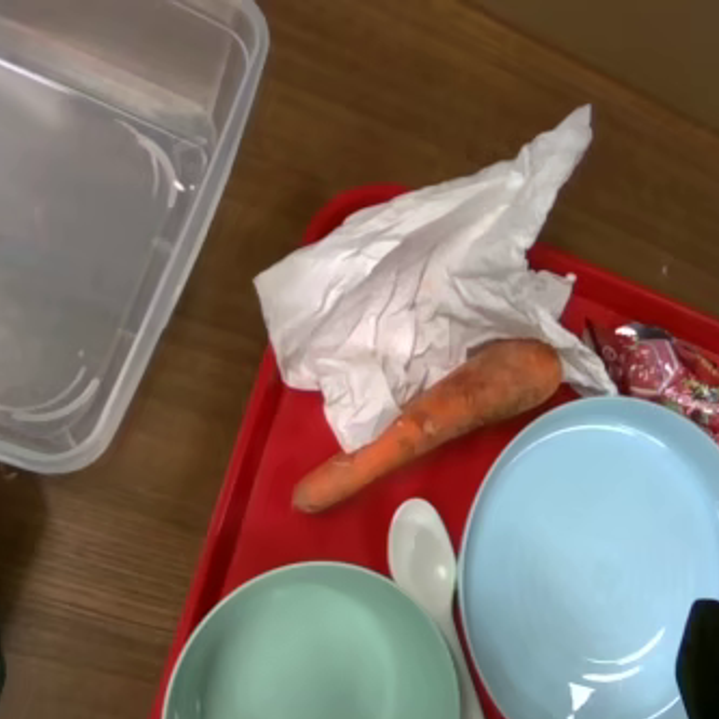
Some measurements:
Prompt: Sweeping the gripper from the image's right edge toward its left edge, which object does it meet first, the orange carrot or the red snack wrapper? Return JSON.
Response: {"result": "the red snack wrapper"}

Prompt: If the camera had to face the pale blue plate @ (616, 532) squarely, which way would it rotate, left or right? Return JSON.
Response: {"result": "right"}

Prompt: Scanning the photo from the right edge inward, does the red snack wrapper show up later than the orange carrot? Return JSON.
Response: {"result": "no"}

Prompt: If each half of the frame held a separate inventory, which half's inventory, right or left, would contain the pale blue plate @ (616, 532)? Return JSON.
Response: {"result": "right"}

